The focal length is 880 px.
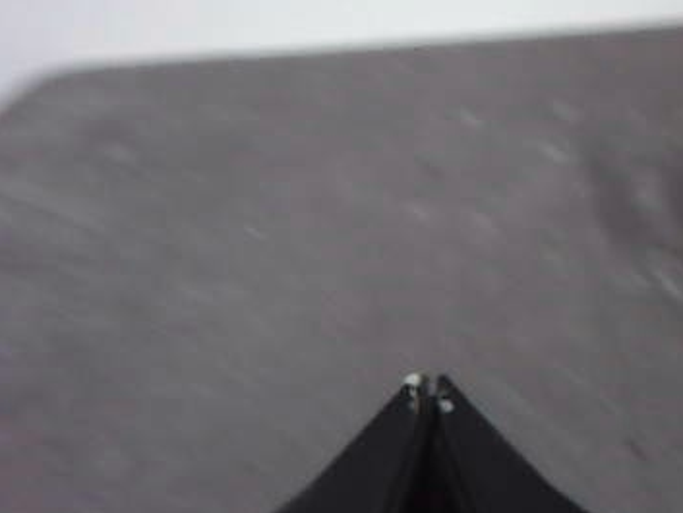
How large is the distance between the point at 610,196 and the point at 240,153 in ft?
0.786

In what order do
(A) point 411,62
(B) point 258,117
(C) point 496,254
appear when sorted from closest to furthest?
(C) point 496,254 < (B) point 258,117 < (A) point 411,62

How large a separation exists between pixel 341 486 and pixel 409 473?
11mm

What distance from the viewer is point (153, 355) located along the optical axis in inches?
15.47

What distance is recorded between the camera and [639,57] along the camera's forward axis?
669 millimetres

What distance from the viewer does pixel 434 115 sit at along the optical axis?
1.972ft

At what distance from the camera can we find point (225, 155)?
576 mm

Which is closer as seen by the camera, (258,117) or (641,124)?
(641,124)

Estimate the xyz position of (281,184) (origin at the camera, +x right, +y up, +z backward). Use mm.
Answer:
(-35, 43, -528)

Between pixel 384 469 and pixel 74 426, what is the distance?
0.282 m

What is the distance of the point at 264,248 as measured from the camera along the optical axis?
1.520 feet

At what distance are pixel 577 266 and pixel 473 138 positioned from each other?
16.9 cm

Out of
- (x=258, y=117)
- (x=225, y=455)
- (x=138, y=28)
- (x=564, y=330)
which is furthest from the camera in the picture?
(x=138, y=28)

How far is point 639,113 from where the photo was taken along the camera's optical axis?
1.861ft

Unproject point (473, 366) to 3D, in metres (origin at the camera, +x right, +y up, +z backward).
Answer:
(0.054, -0.045, -0.357)

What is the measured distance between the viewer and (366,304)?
1.333ft

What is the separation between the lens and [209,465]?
328 millimetres

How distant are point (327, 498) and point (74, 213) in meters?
0.458

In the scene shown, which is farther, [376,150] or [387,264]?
[376,150]

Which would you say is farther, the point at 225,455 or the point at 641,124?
the point at 641,124

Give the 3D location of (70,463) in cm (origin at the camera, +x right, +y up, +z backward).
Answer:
(-9.9, -7.6, -34.0)

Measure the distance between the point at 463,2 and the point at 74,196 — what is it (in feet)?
1.237

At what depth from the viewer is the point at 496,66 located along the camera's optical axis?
2.239ft
